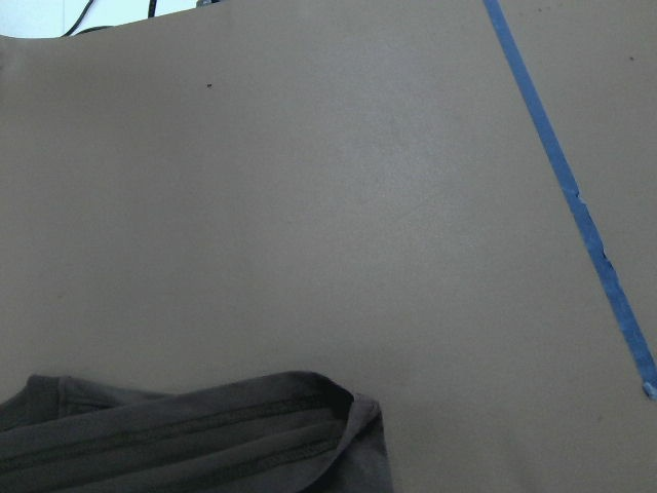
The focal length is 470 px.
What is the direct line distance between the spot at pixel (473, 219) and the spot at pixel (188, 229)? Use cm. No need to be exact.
~18 centimeters.
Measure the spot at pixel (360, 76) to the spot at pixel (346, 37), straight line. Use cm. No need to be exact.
~4 centimeters.
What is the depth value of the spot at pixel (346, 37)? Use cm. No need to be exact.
~35 centimeters.
